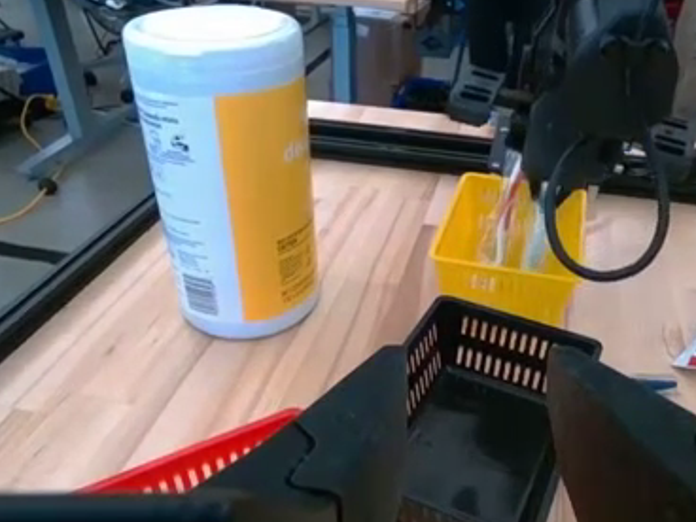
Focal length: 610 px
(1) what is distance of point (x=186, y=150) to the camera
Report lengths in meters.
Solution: 0.384 m
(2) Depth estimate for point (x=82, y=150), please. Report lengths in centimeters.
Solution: 292.9 cm
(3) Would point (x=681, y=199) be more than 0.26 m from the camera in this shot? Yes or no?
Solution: Yes
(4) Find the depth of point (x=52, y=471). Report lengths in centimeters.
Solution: 37.3 cm
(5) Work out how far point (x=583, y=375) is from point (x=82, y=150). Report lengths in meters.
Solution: 3.134 m
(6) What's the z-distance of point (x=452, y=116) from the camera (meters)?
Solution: 0.451 m
